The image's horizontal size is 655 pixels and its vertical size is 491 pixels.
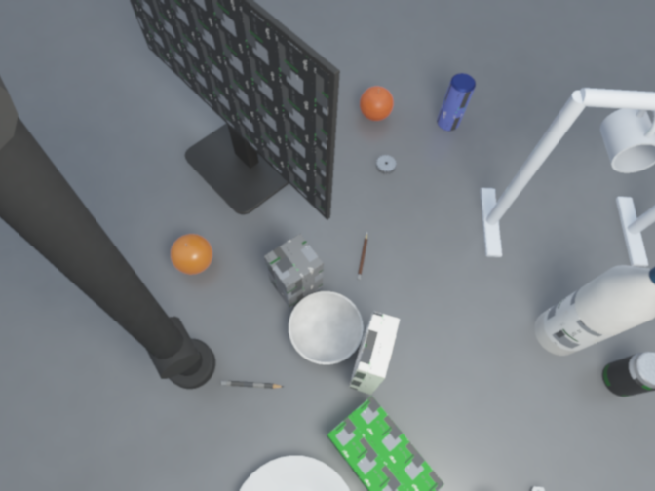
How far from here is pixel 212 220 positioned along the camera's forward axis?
990 millimetres

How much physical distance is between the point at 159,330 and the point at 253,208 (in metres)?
0.445

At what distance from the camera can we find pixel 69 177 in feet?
3.364

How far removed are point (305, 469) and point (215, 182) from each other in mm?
598

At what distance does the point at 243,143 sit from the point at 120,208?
30.0 cm

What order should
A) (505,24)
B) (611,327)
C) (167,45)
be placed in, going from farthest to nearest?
(505,24) > (167,45) > (611,327)

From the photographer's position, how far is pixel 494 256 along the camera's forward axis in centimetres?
96.8

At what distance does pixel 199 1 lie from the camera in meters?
0.672

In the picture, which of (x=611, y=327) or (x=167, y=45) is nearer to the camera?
(x=611, y=327)

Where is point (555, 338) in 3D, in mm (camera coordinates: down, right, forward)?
(167, 407, 845)

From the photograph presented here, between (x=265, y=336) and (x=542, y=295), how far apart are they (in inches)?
21.73

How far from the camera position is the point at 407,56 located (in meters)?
1.203

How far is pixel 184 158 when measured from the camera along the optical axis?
1.054 m

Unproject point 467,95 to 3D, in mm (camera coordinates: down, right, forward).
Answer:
(-318, 296, 998)

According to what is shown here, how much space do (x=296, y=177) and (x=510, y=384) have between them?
21.28 inches

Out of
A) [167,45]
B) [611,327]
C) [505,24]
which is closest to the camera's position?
[611,327]

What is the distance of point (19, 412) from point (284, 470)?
0.477 meters

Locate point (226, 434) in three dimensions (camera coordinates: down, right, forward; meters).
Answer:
(0.329, -0.176, 0.814)

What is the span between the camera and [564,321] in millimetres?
800

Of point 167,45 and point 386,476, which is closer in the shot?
point 386,476

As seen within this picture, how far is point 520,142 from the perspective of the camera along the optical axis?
43.15 inches

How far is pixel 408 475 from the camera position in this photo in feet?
2.432
